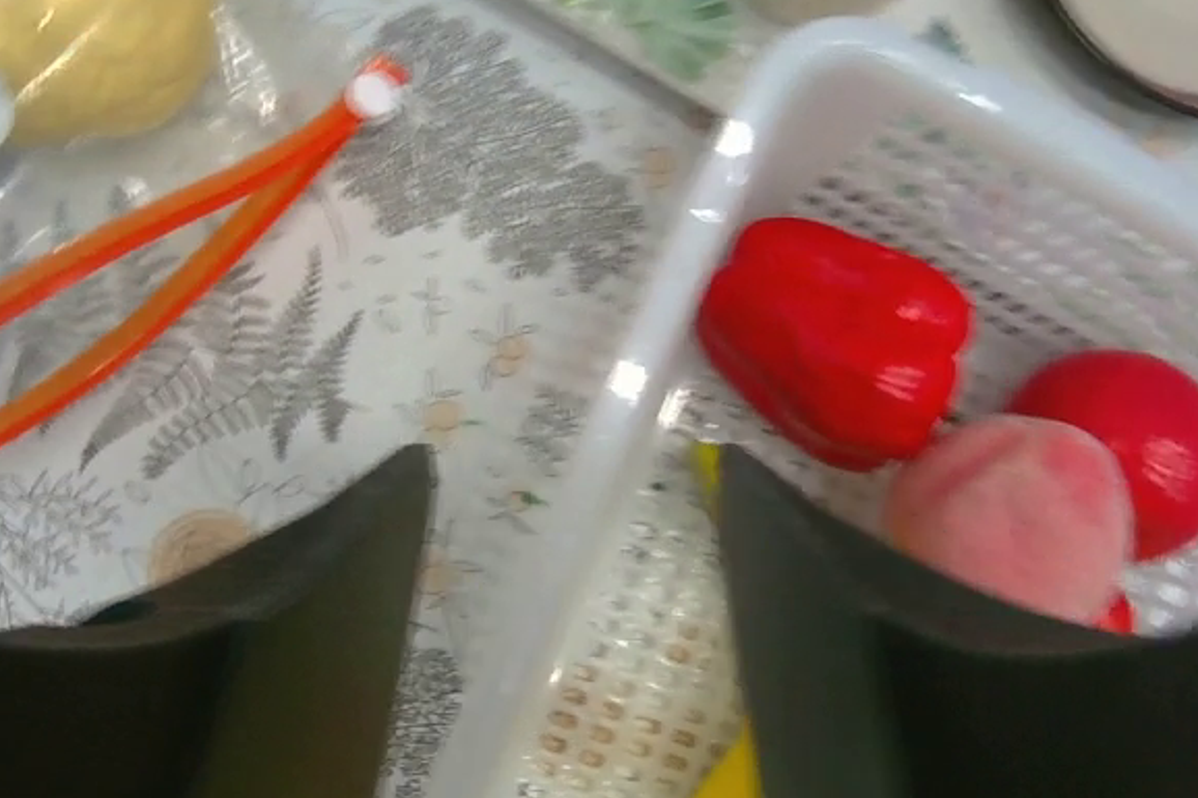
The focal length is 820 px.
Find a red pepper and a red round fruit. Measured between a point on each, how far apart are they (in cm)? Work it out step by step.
Red pepper: at (838, 340), depth ≈ 26.8 cm
Red round fruit: at (1122, 430), depth ≈ 27.4 cm
Gap in the image plane ≈ 10.4 cm
Depth gap = 27.4 − 26.8 = 0.6 cm
Distance = √(gap in the image plane² + depth gap²) = √(10.4² + 0.6²) = 10.4 cm
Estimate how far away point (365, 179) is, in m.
0.30
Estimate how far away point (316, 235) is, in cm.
30.1
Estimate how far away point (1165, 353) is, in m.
0.29
